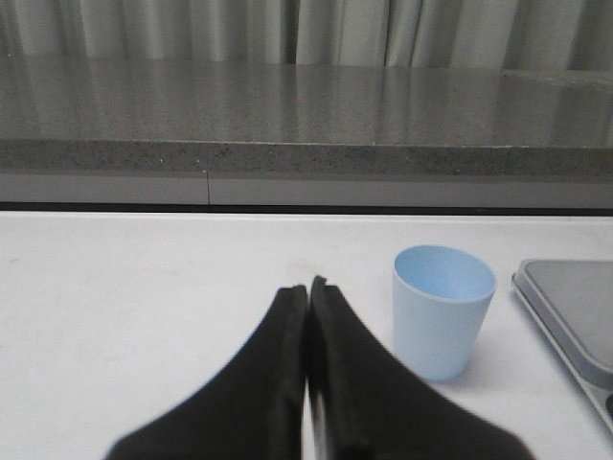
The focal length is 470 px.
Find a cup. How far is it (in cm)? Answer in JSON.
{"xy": [443, 287], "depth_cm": 39.0}
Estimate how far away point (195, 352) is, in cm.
37.9
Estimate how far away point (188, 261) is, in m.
0.502
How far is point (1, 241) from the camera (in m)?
0.525
